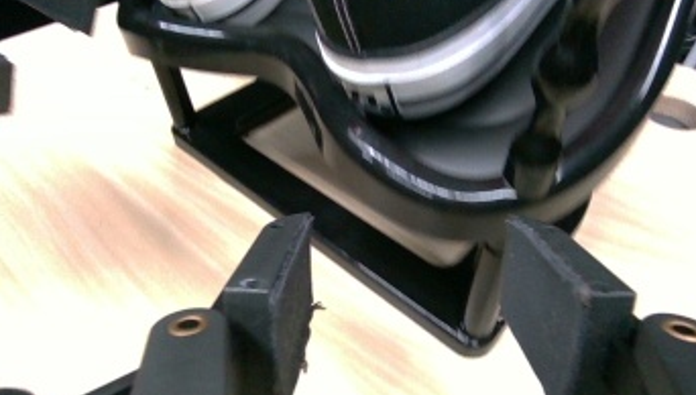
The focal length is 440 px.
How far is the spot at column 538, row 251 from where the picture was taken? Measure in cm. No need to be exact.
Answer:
8 centimetres from the camera.
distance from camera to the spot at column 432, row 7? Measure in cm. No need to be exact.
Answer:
About 16 centimetres.
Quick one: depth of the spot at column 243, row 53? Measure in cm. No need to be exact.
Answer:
About 21 centimetres.
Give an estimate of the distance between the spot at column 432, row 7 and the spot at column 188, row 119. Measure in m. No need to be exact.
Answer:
It comes to 0.23 metres.
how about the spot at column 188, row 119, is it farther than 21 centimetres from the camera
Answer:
Yes.
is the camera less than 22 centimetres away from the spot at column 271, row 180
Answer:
No.
